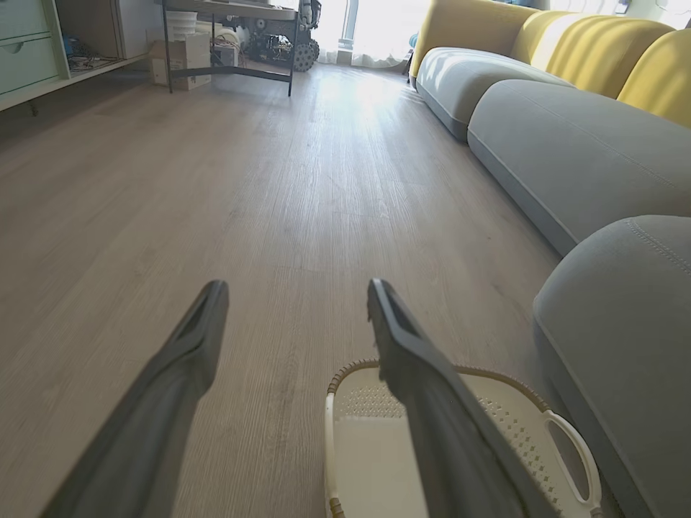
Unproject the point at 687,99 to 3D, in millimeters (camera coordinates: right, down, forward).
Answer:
(1256, -586, 1339)

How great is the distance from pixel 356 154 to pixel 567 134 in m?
0.79

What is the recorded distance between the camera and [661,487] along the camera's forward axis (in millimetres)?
442

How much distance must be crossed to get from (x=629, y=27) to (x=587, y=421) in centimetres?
198.5

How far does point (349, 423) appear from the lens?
20.11 inches

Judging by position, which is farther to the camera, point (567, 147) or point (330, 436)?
point (567, 147)

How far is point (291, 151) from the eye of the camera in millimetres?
1504

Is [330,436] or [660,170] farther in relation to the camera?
[660,170]

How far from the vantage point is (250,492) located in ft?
1.56

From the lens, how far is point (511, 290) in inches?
37.83

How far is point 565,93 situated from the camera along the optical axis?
1.41m

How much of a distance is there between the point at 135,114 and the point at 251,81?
113.1cm

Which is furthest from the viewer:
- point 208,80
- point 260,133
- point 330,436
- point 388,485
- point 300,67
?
point 300,67

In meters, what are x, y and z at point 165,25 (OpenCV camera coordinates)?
(-0.947, -1.237, 1.703)

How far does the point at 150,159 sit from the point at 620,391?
143.2 centimetres

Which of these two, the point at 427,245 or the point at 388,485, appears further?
the point at 427,245

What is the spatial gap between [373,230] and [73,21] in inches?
74.87

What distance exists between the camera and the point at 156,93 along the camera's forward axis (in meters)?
1.92

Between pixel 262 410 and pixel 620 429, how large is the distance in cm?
51.1

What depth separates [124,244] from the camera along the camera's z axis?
2.726 ft

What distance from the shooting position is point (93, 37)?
5.286 feet

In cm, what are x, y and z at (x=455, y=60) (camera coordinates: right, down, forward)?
(65.1, -118.3, 211.3)

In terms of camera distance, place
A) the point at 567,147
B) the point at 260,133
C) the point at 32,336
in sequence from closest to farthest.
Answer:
the point at 32,336 < the point at 567,147 < the point at 260,133
